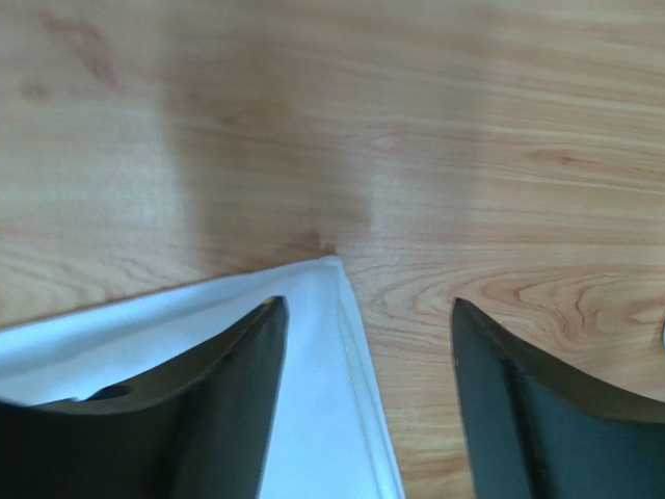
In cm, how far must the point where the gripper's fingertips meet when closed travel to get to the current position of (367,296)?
5.1

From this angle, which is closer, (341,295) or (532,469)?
(532,469)

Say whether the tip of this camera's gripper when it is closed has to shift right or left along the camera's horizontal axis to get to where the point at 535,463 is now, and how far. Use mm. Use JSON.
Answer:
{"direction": "right", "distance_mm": 21}

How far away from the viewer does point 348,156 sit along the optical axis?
0.175 metres

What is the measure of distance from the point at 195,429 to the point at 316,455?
6.69 inches

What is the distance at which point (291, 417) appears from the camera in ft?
0.701

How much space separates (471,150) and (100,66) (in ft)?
0.450

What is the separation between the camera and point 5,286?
0.167 m

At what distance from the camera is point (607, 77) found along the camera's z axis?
0.606ft

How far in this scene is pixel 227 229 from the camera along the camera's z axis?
0.175 m

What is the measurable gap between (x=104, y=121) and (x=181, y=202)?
0.115 ft

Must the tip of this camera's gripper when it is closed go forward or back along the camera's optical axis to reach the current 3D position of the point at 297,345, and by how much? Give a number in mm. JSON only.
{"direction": "forward", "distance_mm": 52}

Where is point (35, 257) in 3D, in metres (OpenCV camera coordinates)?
(-0.103, 0.003, 0.165)

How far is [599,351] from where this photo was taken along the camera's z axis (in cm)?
24.5

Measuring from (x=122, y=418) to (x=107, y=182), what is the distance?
127mm

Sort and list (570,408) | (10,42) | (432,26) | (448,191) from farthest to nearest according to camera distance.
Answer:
(448,191) > (432,26) > (10,42) > (570,408)

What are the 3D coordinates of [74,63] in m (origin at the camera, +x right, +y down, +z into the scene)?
(-0.080, -0.058, 0.147)

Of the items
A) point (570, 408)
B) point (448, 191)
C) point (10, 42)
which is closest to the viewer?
point (570, 408)

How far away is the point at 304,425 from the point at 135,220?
0.122 meters

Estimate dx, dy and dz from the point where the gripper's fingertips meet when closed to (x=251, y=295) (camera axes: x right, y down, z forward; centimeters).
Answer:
(-4.5, -0.1, 3.8)

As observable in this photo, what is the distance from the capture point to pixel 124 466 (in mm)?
56

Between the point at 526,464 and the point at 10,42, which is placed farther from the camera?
the point at 10,42

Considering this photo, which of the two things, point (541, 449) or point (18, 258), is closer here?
point (541, 449)

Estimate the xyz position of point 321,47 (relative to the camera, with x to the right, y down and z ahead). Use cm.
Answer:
(-0.4, -7.1, 15.9)

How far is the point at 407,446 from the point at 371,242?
122 mm

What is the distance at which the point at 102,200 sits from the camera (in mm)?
163

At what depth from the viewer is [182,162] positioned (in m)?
0.163
